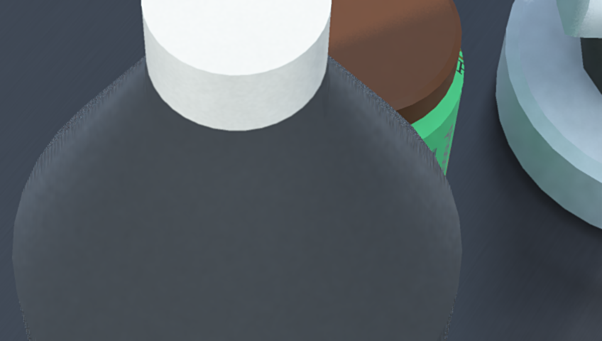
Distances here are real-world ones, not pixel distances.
Q1. Kindly provide the distance between the spot at pixel column 387, row 2 and the spot at pixel column 434, row 94. Tell me briefly.
A1. It comes to 3.2 cm.

Q2. Depth to the spot at pixel column 434, row 94, please. Tell me briefly.
A2. About 50.4 cm.

Q3. Check whether the spot at pixel column 387, row 2 lies at a greater depth than the spot at pixel column 293, row 39. Reply YES or NO.
A3. YES

Q4. Depth to the spot at pixel column 114, row 89, please. Tell me briefly.
A4. Around 31.9 cm.

Q5. Of the two, the spot at pixel column 444, row 36 and the spot at pixel column 123, row 320, which is closest to the camera? Use a full sentence.
A5. The nearer one is the spot at pixel column 123, row 320.

Q6. Estimate how far from the lens the spot at pixel column 518, row 30 is. Tell me briefly.
A6. I'd say 61.8 cm.

Q7. dist the spot at pixel column 293, row 39 to the spot at pixel column 444, row 36? Tell me briefly.
A7. The distance is about 23.7 cm.

